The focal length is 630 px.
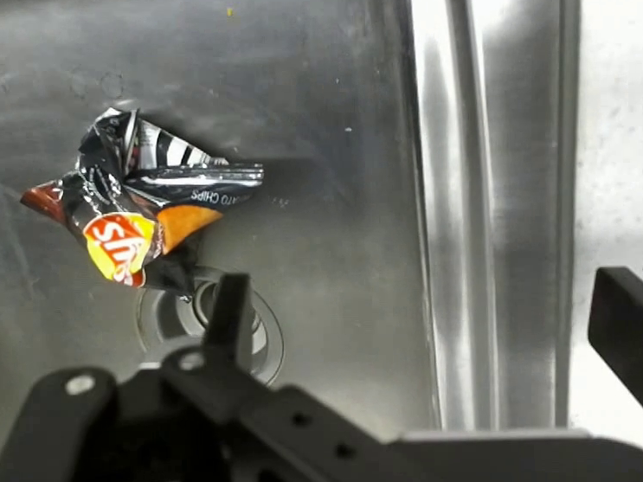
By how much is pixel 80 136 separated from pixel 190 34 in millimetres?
107

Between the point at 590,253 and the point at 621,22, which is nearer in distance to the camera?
the point at 621,22

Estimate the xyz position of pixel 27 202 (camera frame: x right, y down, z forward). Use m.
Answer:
(-0.198, -0.026, 0.419)

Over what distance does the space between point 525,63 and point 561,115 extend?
21mm

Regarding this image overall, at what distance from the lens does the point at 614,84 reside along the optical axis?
0.20 metres

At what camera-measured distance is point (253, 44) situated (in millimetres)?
349

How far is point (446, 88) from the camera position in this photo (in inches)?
8.31

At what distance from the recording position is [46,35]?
372 mm

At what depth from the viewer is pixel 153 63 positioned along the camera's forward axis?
36.8 centimetres

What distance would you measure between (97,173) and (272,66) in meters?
0.13

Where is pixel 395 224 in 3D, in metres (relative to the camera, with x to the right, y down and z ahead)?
(0.045, -0.010, 0.385)

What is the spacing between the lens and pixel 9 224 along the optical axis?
0.45 m

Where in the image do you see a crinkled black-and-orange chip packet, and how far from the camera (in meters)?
[118,243], 0.396 meters

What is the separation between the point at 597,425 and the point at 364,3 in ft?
0.75

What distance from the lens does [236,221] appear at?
408 millimetres

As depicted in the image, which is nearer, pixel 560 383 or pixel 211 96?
pixel 560 383

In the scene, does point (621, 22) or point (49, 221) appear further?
point (49, 221)

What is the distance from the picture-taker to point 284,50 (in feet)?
1.14
